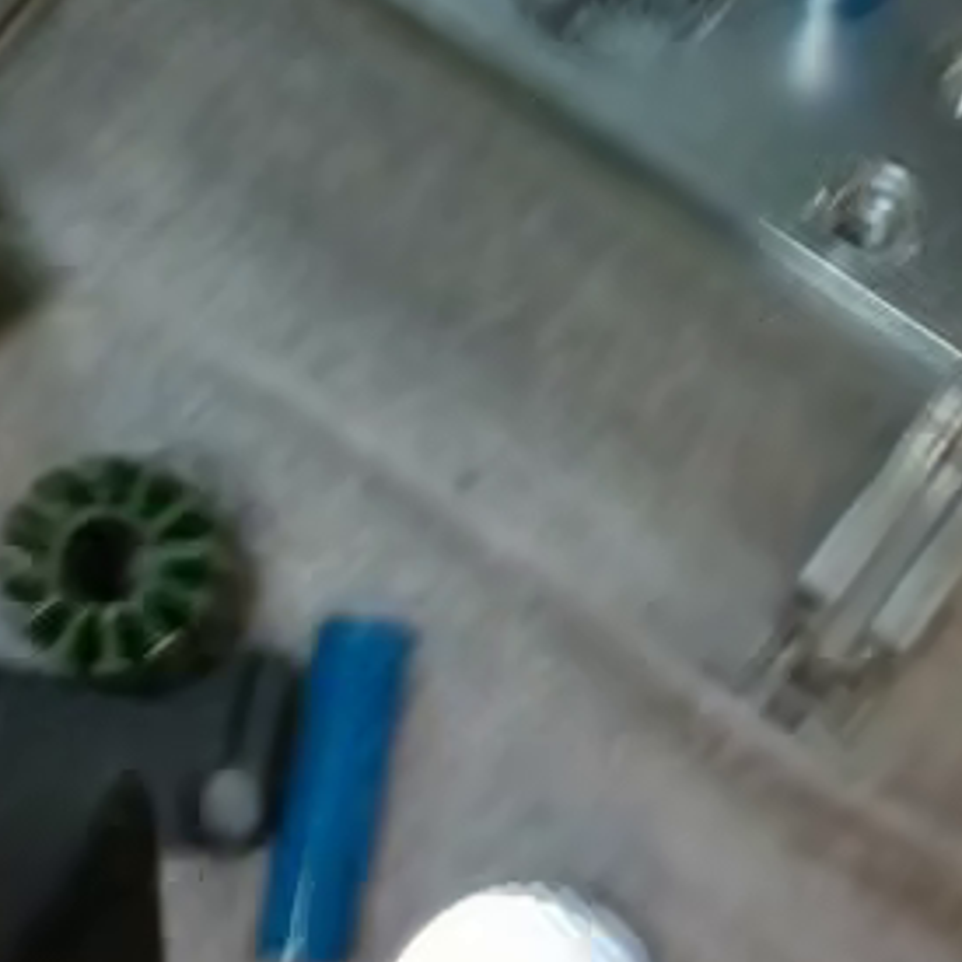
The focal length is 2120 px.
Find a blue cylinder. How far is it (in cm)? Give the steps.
Pixel: (362, 666)
Edge pixels: (287, 785), (383, 805)
Span in pixels = sqrt((383 - 287)^2 + (805 - 785)^2) = 98 px
Actual span: about 1.8 cm
Depth = focal length * actual span / span in pixels = 2120 * 1.8 / 98 = 38.9 cm
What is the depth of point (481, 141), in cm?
44.3
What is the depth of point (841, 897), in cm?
40.2
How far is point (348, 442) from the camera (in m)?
0.43
